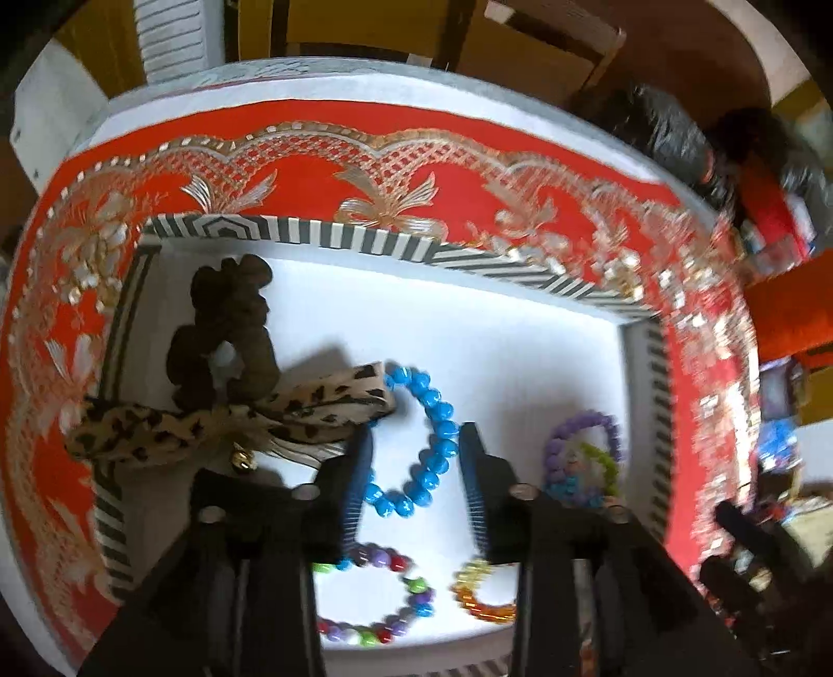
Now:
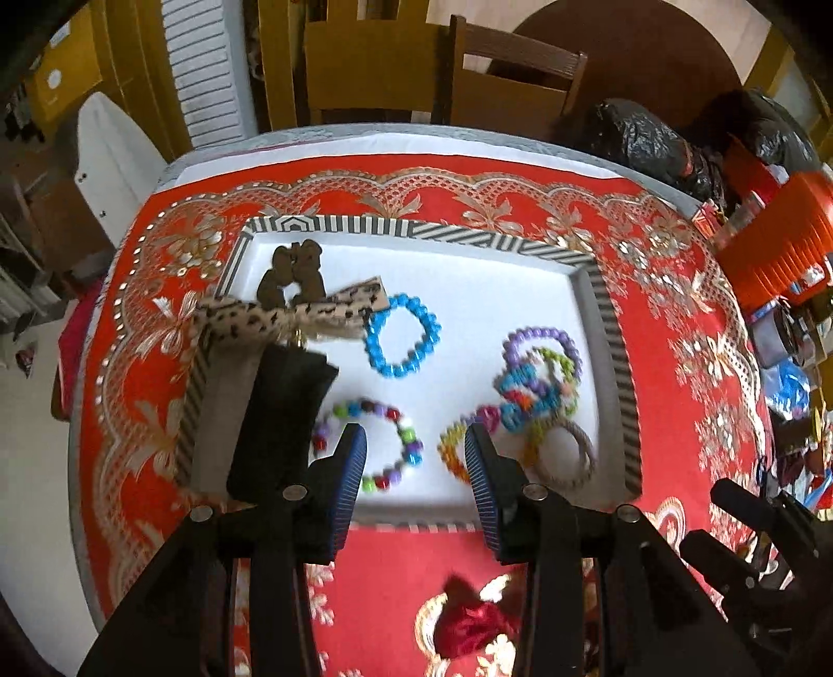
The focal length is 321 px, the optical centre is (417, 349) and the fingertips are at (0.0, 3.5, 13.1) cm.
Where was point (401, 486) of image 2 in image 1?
[408, 637]
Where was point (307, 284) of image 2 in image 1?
[248, 353]
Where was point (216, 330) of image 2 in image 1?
[110, 457]
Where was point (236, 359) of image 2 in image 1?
[158, 477]
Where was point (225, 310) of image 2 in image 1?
[113, 427]
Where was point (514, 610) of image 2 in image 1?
out of view
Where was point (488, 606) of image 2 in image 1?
out of view
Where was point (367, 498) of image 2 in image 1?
[366, 648]
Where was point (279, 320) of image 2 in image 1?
[206, 429]
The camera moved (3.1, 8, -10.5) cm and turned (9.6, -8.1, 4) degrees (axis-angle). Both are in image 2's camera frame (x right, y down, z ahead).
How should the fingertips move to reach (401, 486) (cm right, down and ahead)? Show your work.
Match in image 1: (408, 637)
Lens distortion: too large to triangulate
Estimated depth: about 20.1 cm
Right of the camera: about -1.0 cm
Down from the camera: about 9.1 cm
Offset = (right, down, depth) - fingertips = (-1.0, 9.1, 20.1) - (0.0, 3.5, 13.1) = (-1.0, 5.6, 7.0) cm
Between the fingers? no
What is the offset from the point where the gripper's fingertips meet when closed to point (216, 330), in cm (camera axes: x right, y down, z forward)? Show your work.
Match in image 1: (110, 457)
Lens distortion: too large to triangulate
Estimated depth: about 19.5 cm
Right of the camera: about -14.3 cm
Down from the camera: about -1.4 cm
Offset = (right, down, depth) - fingertips = (-14.3, -1.4, 19.5) - (0.0, 3.5, 13.1) = (-14.3, -4.9, 6.4) cm
Between the fingers? no
